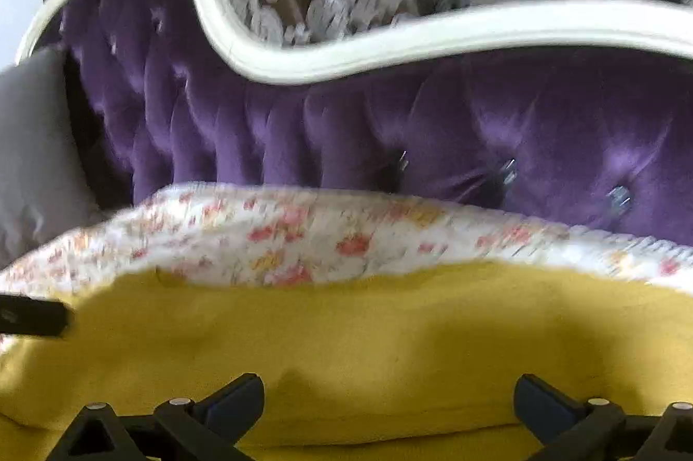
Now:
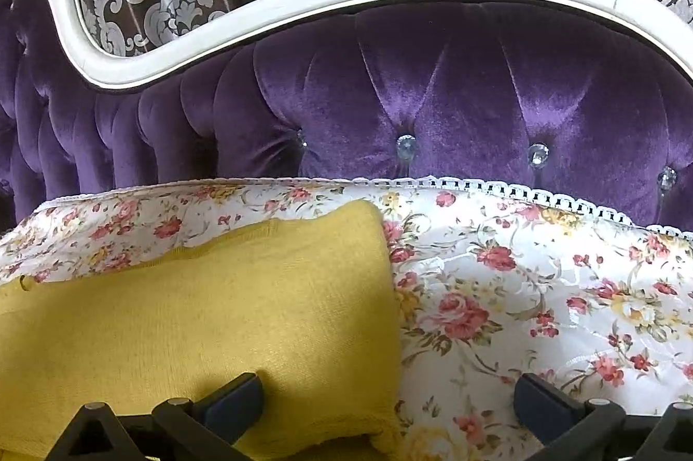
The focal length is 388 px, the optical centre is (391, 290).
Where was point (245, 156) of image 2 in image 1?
[443, 181]
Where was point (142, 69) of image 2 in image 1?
[309, 64]
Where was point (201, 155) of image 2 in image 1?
[381, 169]
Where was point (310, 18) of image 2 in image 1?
[528, 45]
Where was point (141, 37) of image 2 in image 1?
[304, 28]
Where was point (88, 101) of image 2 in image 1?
[236, 89]
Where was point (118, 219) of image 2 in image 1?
[282, 223]
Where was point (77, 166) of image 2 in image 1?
[217, 153]
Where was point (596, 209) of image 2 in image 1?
out of view
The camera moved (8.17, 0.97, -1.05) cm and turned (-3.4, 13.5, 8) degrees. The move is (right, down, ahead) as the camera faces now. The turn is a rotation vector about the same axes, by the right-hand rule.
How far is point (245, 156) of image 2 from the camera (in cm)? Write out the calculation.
Same point in image 1: (443, 181)
Lens distortion: too large to triangulate
Depth ≈ 29.7 cm
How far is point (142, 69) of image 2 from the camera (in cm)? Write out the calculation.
Same point in image 1: (309, 64)
Lens distortion: too large to triangulate
Depth ≈ 31.9 cm
